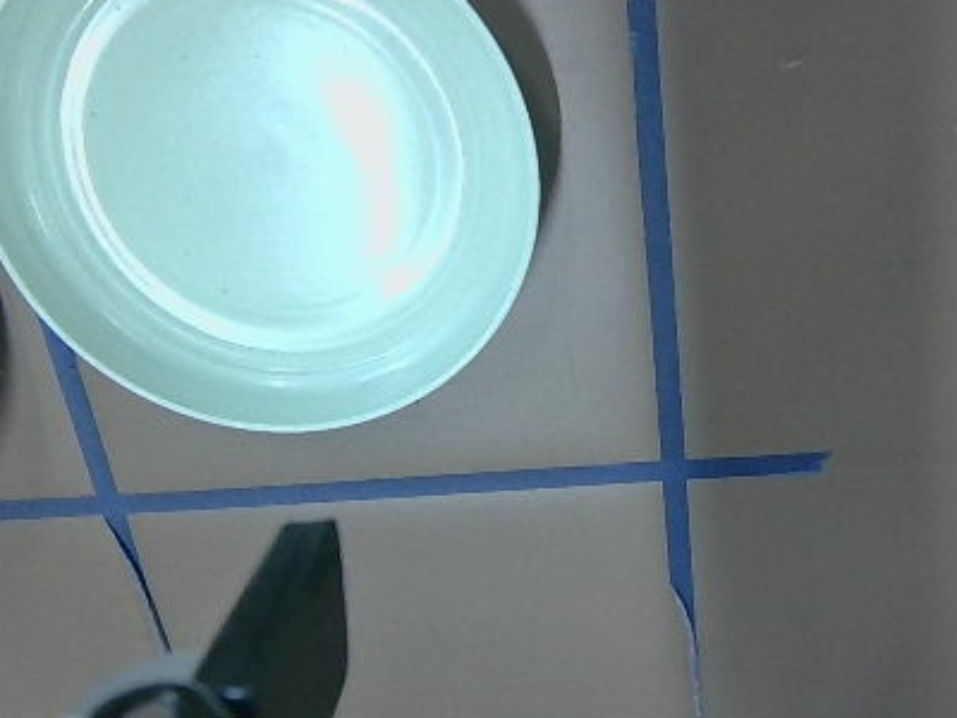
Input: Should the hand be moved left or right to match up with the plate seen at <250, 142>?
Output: The plate seen at <250, 142>? left.
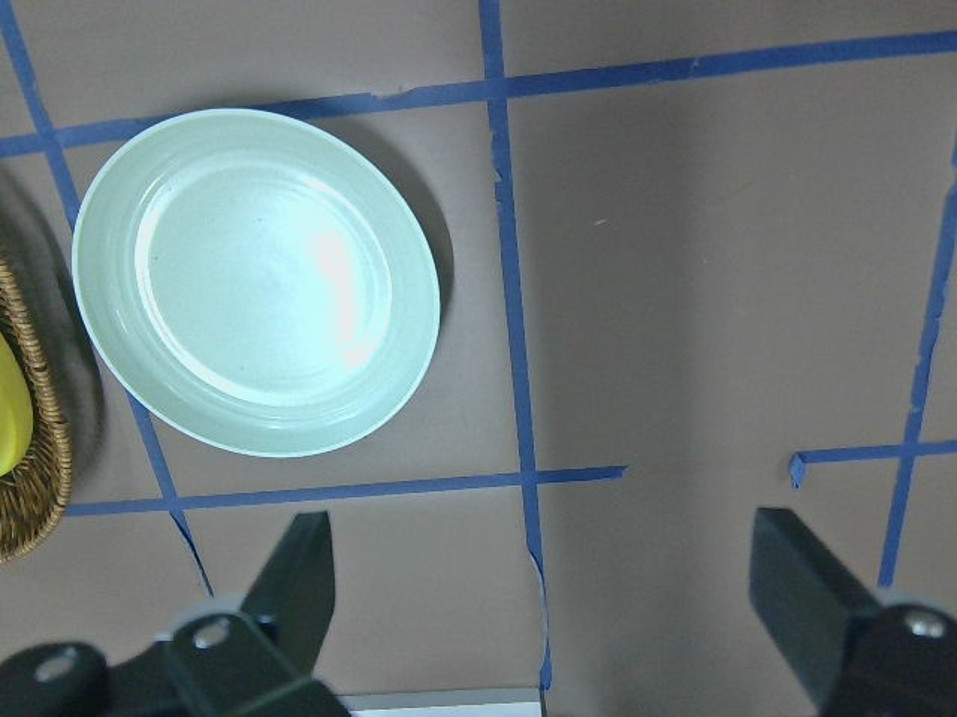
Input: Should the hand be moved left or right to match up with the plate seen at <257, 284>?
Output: The plate seen at <257, 284>? left.
